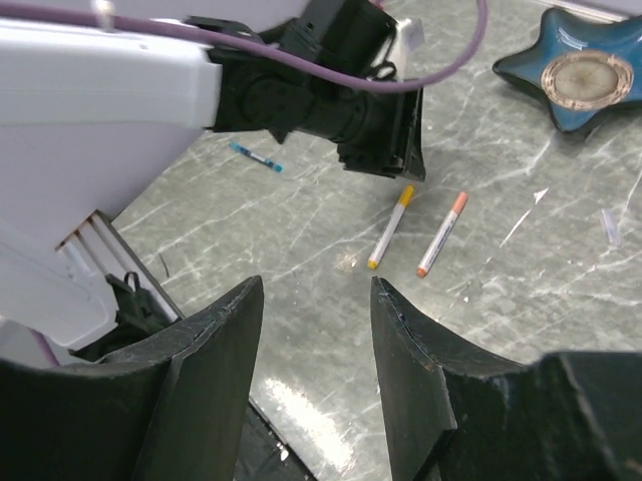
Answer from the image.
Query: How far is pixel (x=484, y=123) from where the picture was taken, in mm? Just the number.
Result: 545
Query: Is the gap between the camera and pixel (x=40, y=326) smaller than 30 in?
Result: yep
